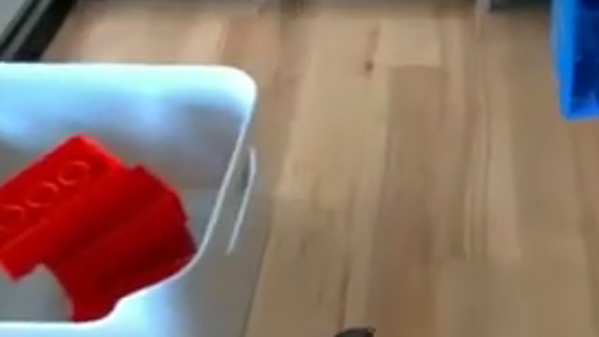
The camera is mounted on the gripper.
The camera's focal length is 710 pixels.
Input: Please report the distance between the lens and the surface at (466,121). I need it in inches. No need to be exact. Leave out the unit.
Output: 17
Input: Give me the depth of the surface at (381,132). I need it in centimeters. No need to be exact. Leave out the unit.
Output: 44
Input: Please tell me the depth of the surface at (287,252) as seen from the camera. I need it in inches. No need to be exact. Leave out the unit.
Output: 15
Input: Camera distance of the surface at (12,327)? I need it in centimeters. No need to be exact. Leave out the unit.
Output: 30
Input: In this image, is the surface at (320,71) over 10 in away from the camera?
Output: Yes.
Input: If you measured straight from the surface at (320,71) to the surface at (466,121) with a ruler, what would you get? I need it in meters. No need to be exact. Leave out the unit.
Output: 0.11
